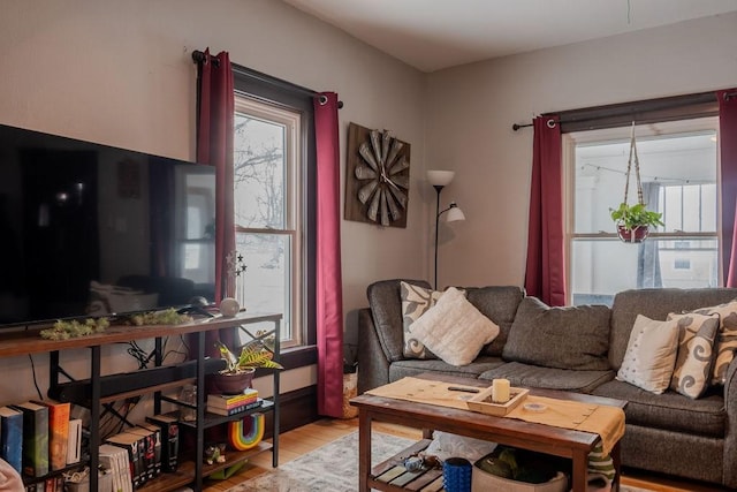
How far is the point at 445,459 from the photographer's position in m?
2.45

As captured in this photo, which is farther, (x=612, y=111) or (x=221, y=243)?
(x=612, y=111)

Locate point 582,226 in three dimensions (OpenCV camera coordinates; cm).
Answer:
(166, -15, 439)

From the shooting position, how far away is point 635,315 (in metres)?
3.48

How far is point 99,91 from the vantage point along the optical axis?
2613mm

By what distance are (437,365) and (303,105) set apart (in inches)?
76.3

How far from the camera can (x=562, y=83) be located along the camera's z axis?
4.38 m

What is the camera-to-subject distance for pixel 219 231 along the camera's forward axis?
9.91 ft

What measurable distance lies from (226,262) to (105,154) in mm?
881

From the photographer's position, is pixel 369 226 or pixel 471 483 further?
pixel 369 226

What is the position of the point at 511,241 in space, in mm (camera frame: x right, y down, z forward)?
(1170, -38, 4605)

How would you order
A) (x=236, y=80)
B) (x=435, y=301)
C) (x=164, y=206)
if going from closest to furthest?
1. (x=164, y=206)
2. (x=236, y=80)
3. (x=435, y=301)

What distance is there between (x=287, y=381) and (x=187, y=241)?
132 centimetres

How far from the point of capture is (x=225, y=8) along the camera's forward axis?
127 inches

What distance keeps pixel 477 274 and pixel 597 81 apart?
177cm

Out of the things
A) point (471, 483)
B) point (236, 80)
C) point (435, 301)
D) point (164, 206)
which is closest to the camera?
point (471, 483)

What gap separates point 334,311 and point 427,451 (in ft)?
4.41

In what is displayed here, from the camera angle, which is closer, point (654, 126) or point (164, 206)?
point (164, 206)

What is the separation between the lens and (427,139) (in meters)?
5.08

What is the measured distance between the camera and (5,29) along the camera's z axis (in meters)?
2.27

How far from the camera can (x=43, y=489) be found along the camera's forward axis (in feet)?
6.91

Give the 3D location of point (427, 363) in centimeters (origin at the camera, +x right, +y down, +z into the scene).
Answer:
(39, 77, 370)

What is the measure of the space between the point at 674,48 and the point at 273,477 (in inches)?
149
